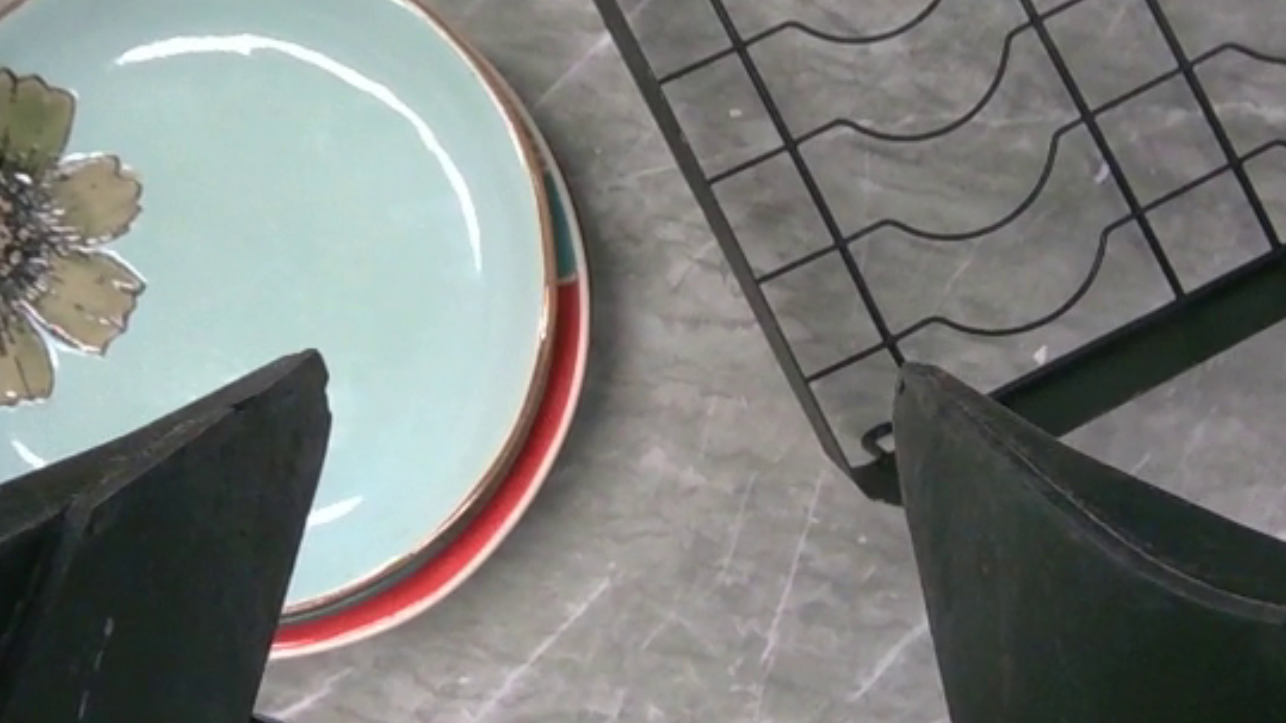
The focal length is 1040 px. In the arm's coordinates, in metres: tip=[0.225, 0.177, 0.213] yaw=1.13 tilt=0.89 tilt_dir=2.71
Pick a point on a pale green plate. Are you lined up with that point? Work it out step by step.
Pale green plate: pixel (299, 115)
Where the gripper would land if lowered vertically: (636, 317)
Gap right in the image ≈ -0.100 m
Gap up in the image ≈ 0.062 m
Image right, in the arm's axes = (cos(yaw), sin(yaw)) = (cos(1.13), sin(1.13)) = (0.427, 0.904)
Image up, in the arm's axes = (-sin(yaw), cos(yaw)) = (-0.904, 0.427)
Move = gap right × image right + gap up × image up = -0.100 × (0.427, 0.904) + 0.062 × (-0.904, 0.427) = (-0.099, -0.064) m
Target = tip + move = (0.225, 0.177) + (-0.099, -0.064) = (0.126, 0.113) m
Length of the move = √((-0.099)² + (-0.064)²) = 0.118 m
Lined up (within 0.02 m)? 0.118 ≥ 0.02, so no
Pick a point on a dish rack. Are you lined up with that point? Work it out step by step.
Dish rack: pixel (1105, 25)
Where the gripper would land if lowered vertically: (636, 317)
Gap right in the image ≈ 0.163 m
Gap up in the image ≈ 0.101 m
Image right, in the arm's axes = (cos(yaw), sin(yaw)) = (cos(1.13), sin(1.13)) = (0.427, 0.904)
Image up, in the arm's axes = (-sin(yaw), cos(yaw)) = (-0.904, 0.427)
Move = gap right × image right + gap up × image up = 0.163 × (0.427, 0.904) + 0.101 × (-0.904, 0.427) = (-0.022, 0.190) m
Target = tip + move = (0.225, 0.177) + (-0.022, 0.190) = (0.203, 0.367) m
Length of the move = √((-0.022)² + 0.190²) = 0.191 m
Lined up (within 0.02 m)? 0.191 ≥ 0.02, so no
